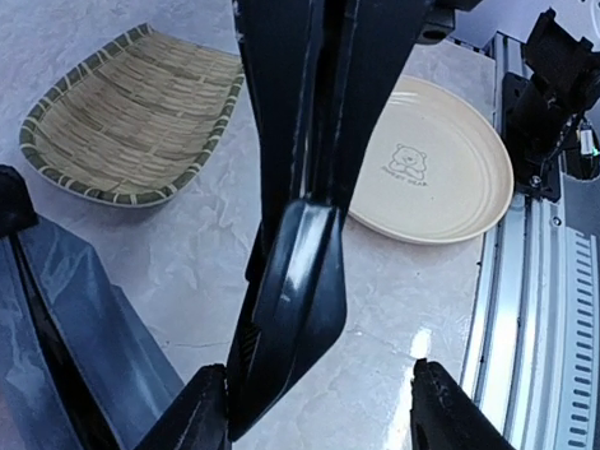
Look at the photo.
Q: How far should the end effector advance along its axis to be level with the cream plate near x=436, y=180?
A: 0.290 m
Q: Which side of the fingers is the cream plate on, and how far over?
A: right 0.111 m
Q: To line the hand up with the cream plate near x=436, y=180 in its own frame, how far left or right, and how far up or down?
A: right 0.111 m and down 0.105 m
